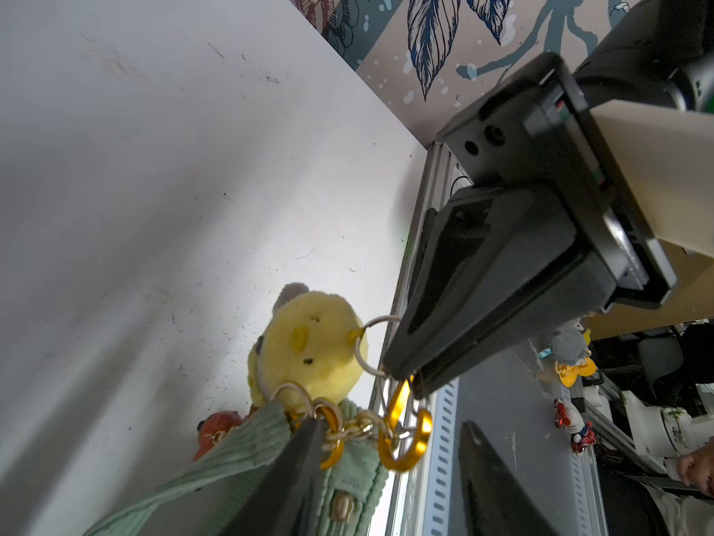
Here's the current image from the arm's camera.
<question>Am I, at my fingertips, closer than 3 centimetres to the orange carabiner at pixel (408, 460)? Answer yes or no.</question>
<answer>yes</answer>
